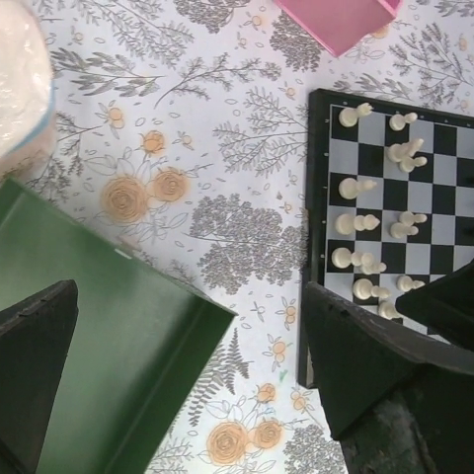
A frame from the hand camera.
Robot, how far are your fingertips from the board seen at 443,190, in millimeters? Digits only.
376
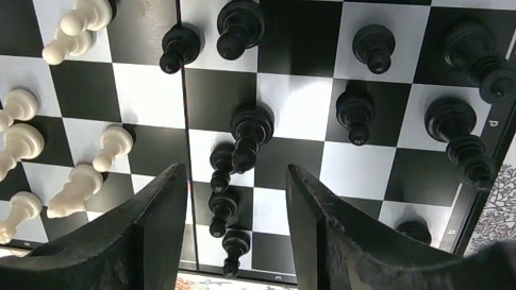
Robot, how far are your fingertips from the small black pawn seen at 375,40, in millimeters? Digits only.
72
